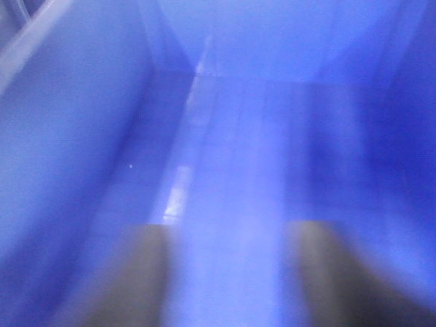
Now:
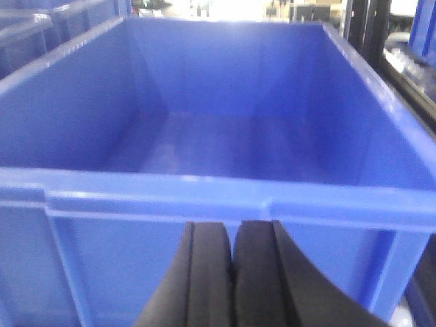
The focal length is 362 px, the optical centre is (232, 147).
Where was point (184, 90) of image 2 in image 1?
[217, 46]
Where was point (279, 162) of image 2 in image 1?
[352, 183]
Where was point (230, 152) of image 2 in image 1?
[282, 159]
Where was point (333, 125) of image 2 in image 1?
out of view
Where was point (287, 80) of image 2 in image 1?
[372, 37]
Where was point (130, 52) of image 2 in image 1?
out of view
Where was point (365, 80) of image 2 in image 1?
out of view
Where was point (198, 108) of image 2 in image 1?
[236, 70]
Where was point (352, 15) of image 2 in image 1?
out of view
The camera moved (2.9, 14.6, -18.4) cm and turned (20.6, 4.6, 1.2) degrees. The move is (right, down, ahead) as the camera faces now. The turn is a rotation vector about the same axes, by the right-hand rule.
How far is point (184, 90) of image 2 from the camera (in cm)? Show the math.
In image 1: (217, 46)
Lens distortion: small
With the camera's turn undone = (217, 46) rotated by (-20.6, -4.6, -1.2) degrees = (188, 179)
Disparity in y = 179 − 90 = 89 px
Pixels from centre = 179 − 147 = 32 px
Depth = (focal length × move down − pixels from centre × move ahead) ÷ disparity = (362 × 14.6 − 32 × (-18.4)) ÷ 89 = (5285.2 − (-588.8)) ÷ 89 = 5874 ÷ 89 = 66.0 cm
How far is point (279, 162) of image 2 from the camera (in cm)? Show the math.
In image 1: (352, 183)
Lens distortion: small
With the camera's turn undone = (352, 183) rotated by (-20.6, -4.6, -1.2) degrees = (333, 320)
Disparity in y = 320 − 162 = 158 px
Pixels from centre = 320 − 147 = 173 px
Depth = (focal length × move down − pixels from centre × move ahead) ÷ disparity = (362 × 14.6 − 173 × (-18.4)) ÷ 158 = (5285.2 − (-3183.2)) ÷ 158 = 8468.4 ÷ 158 = 53.6 cm
